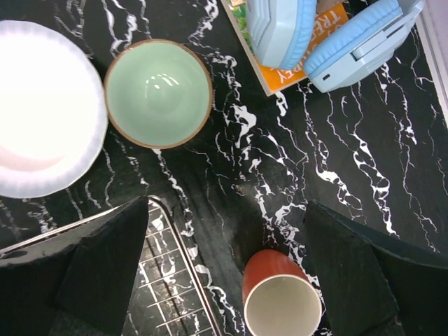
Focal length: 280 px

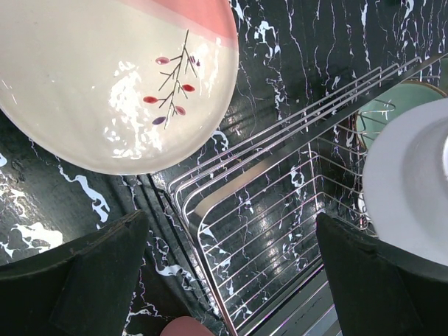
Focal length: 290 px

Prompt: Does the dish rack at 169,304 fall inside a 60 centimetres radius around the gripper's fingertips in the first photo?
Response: Yes.

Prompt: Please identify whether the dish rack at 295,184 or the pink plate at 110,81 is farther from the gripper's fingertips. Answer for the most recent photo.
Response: dish rack

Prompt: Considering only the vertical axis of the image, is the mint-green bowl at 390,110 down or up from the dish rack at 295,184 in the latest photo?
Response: up

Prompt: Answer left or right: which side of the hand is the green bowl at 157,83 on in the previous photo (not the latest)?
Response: left

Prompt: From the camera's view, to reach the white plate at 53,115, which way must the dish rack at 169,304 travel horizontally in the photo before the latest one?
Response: left

